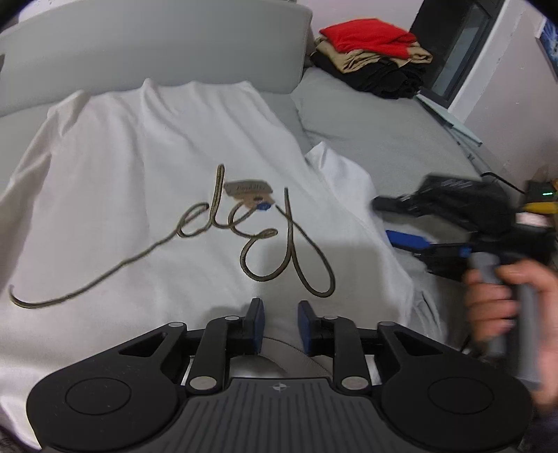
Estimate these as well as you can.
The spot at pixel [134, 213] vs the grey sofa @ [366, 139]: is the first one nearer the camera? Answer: Yep
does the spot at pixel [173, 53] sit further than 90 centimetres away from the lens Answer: Nope
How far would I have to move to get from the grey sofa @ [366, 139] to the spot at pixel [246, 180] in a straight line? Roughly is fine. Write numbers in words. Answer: Twenty-one centimetres
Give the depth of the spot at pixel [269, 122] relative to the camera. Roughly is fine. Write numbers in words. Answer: Thirty-nine centimetres
